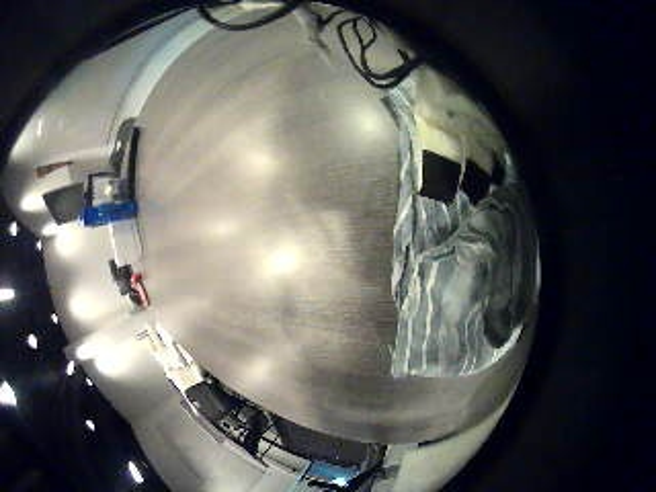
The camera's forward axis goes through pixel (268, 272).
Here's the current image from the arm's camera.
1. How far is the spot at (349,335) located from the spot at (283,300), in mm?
It's about 82 mm.
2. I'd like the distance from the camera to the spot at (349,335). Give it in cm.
It's roughly 14.2 cm from the lens.
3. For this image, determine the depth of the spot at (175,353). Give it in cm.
Maybe 169.4 cm.
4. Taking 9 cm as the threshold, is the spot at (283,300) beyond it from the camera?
yes
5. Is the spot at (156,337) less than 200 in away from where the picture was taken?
yes
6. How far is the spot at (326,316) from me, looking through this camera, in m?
Roughly 0.151 m from the viewpoint.
